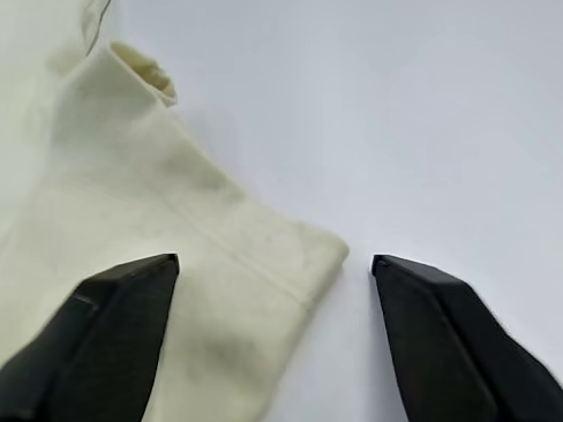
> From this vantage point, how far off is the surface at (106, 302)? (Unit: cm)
6.4 cm
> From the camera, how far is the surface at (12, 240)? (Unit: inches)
4.4 in
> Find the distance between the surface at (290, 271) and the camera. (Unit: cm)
9.7 cm
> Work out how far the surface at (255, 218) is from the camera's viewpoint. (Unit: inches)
4.3 in
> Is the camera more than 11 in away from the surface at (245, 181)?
Nope
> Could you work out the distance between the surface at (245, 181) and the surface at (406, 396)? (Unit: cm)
7.8 cm
